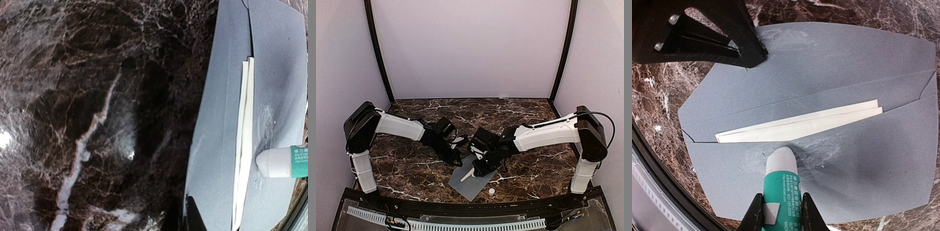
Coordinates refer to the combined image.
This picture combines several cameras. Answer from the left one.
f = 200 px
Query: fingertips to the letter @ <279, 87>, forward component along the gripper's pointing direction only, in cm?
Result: That'd be 6.5cm.
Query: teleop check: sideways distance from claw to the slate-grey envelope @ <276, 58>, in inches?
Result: About 2.7in to the right.
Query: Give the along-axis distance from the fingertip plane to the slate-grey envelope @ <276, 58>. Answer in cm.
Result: About 7.0cm along the axis.
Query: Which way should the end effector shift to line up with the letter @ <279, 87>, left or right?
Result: Pretty sure it's right.
